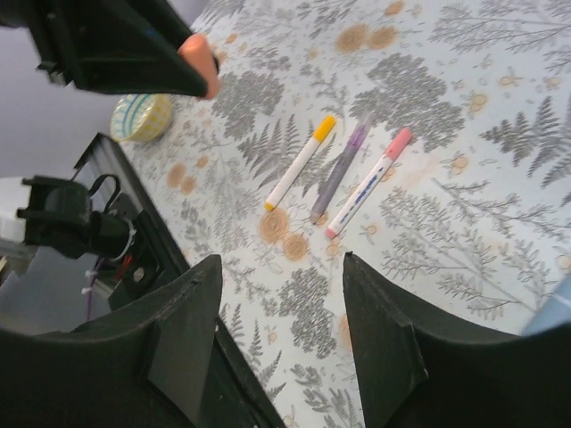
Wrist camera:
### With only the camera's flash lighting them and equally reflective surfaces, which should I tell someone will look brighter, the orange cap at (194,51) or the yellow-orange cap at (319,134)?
the orange cap

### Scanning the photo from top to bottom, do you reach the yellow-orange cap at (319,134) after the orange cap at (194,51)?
yes

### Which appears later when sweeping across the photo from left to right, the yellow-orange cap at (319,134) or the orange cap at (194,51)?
the yellow-orange cap

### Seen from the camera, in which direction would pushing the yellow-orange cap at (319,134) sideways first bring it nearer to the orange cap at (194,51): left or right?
left

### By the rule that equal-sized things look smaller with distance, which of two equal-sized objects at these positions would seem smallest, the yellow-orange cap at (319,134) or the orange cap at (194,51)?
the yellow-orange cap

